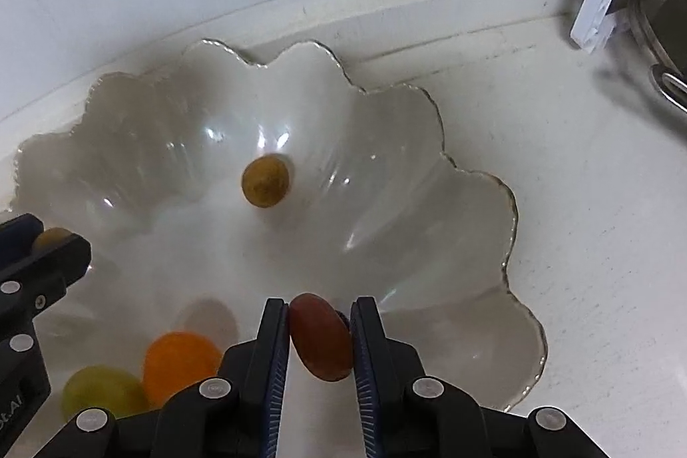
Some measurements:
If you stuck a marker halfway between the small orange fruit located at (181, 359) and the oval reddish-brown fruit located at (318, 331), which side of the marker would the small orange fruit located at (181, 359) be on, left or right? -> left
To push the oval reddish-brown fruit located at (318, 331) away from the small orange fruit located at (181, 359), which side of the oval reddish-brown fruit located at (318, 331) does my hand go on, left or right, from the camera's view? -> left
